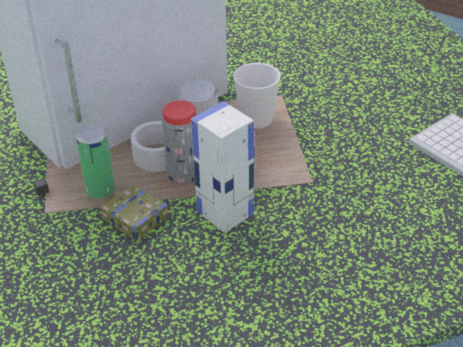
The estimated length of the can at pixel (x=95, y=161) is 0.14 m.
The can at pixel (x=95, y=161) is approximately 0.05 m in width.
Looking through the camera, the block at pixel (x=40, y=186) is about 1.41 m away.
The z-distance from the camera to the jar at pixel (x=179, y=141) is 1.37 m.
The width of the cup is 0.08 m.
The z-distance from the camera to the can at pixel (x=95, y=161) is 1.35 m.
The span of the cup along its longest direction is 0.13 m.
